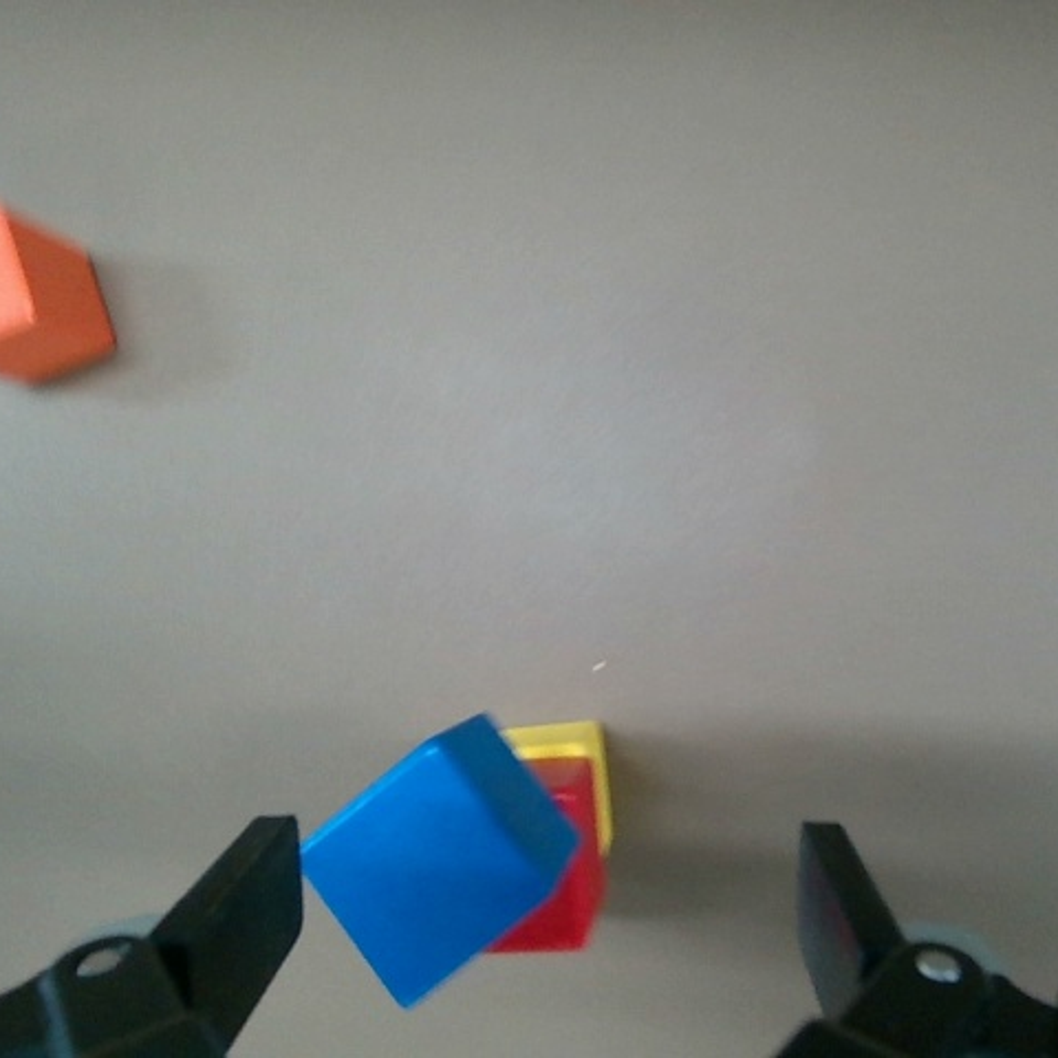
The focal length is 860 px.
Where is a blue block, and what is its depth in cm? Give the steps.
Pixel: (457, 843)
Edge pixels: (347, 929), (536, 781)
Apparent span = √((536 − 347)² + (929 − 781)²) = 240 px
Physical span ≈ 6.1 cm
Distance from the camera = focal length × physical span / apparent span = 860 × 6.1 / 240 = 21.9 cm
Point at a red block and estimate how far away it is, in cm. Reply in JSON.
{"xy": [558, 926], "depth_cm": 24.2}
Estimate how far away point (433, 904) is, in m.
0.212
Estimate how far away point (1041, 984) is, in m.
0.332
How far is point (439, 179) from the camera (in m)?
0.375
